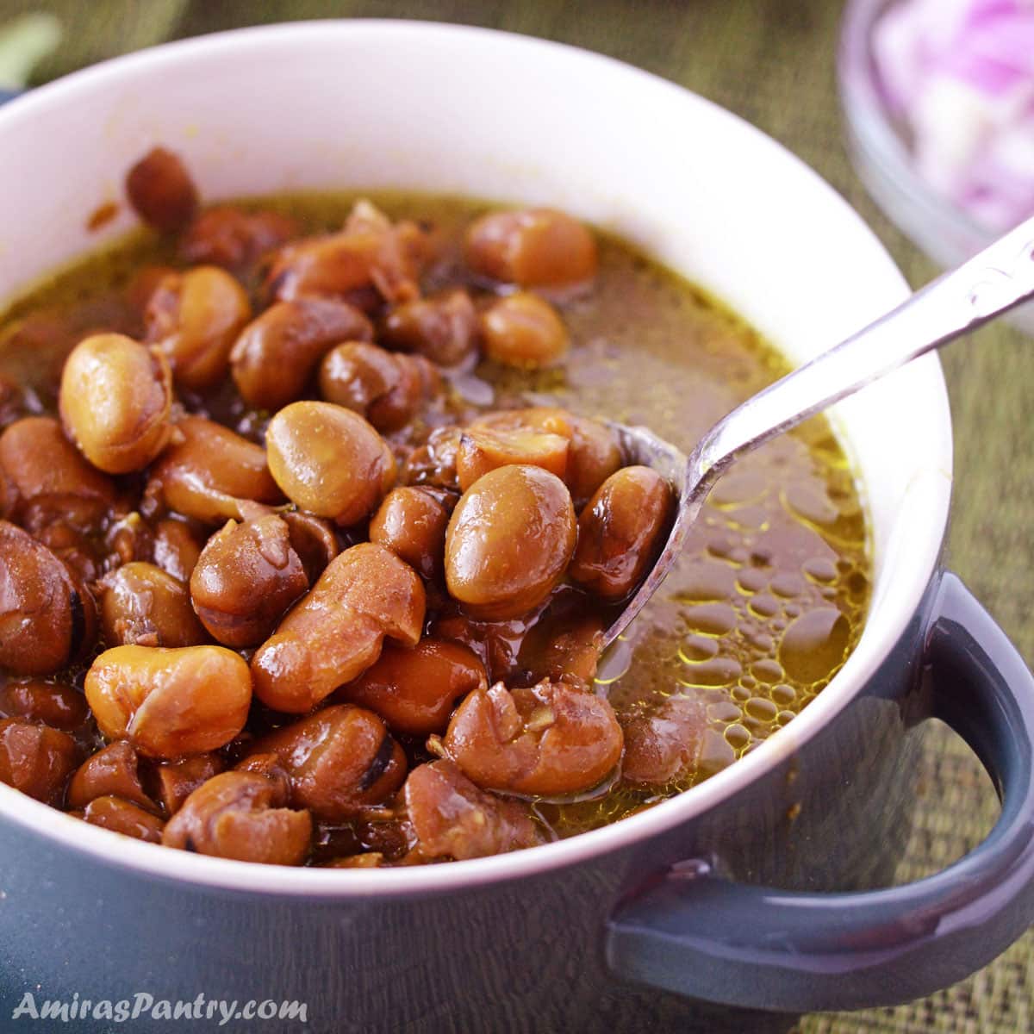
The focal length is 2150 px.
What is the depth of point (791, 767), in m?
0.216
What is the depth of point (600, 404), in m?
0.293
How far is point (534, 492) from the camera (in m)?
0.244
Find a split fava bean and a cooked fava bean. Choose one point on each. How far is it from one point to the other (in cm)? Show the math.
Split fava bean: pixel (170, 698), depth ≈ 23.2 cm
Cooked fava bean: pixel (534, 739), depth ≈ 23.5 cm
Gap across the image ≈ 4.0 cm
Depth gap = 23.5 - 23.2 = 0.3 cm
Straight-line distance = √(gap across the image² + depth gap²) = √(4.0² + 0.3²) = 4.0 cm
